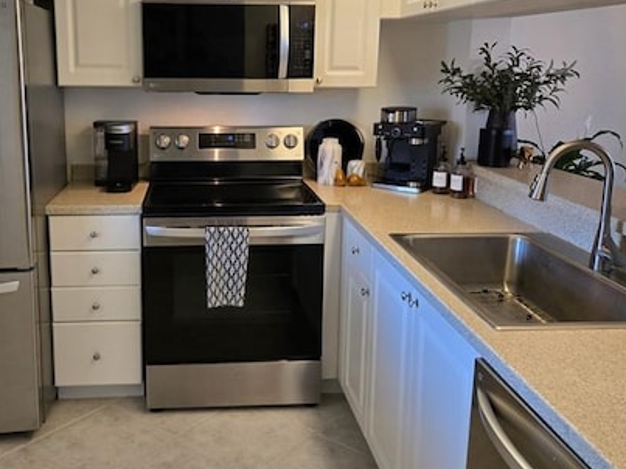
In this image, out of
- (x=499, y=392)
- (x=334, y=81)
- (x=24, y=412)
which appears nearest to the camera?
(x=499, y=392)

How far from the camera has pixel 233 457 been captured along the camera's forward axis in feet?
8.18

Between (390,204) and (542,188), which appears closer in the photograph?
(542,188)

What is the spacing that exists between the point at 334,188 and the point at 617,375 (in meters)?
1.84

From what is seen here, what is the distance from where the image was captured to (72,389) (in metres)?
2.79

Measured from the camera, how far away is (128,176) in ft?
9.20

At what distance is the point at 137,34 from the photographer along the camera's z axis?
8.71 ft

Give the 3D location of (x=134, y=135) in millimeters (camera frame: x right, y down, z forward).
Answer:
(-823, -454, 2796)

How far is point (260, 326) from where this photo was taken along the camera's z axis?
2738mm

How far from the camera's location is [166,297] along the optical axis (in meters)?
2.63

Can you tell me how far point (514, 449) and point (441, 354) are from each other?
0.42m

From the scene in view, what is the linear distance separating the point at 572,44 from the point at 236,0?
5.40 feet

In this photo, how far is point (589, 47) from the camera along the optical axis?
317 centimetres

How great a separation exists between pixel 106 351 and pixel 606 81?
2.68 meters

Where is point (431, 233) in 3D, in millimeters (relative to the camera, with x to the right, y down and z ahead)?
(400, -7, 2235)

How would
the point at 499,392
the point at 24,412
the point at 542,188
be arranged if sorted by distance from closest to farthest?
the point at 499,392 < the point at 542,188 < the point at 24,412

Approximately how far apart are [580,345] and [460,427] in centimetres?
35

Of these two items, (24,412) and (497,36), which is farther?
(497,36)

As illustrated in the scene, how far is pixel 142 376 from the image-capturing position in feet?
9.07

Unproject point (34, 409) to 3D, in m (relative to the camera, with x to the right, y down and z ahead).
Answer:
(-1.12, 0.70, 2.48)

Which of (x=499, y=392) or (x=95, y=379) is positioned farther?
(x=95, y=379)

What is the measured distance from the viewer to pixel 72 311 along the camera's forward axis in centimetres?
263

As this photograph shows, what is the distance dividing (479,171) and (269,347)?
1.18 metres
